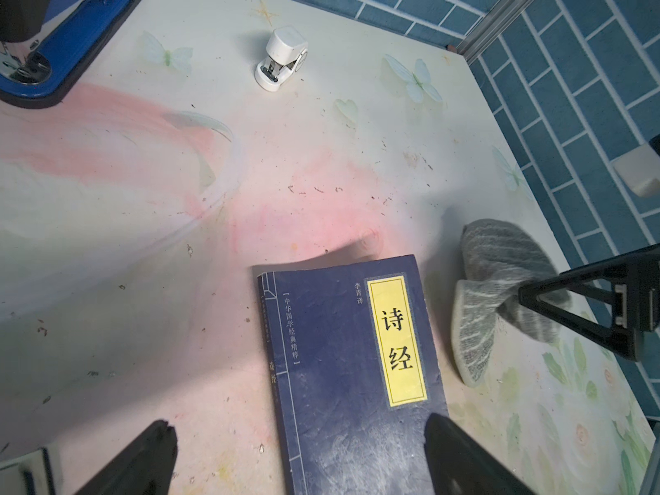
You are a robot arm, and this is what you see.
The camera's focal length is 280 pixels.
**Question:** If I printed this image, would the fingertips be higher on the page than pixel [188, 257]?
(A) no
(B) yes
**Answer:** (A)

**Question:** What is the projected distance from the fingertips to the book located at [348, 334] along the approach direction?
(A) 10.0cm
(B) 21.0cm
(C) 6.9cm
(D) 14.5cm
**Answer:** (A)

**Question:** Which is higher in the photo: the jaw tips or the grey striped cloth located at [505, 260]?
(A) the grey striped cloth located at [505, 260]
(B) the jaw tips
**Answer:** (A)

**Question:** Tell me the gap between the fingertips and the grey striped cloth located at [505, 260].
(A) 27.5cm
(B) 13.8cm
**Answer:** (A)

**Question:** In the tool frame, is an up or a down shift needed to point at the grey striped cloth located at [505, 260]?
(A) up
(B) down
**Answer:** (B)

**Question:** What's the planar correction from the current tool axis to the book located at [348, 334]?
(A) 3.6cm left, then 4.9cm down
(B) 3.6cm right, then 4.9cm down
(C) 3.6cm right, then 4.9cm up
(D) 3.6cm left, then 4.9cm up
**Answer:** (B)

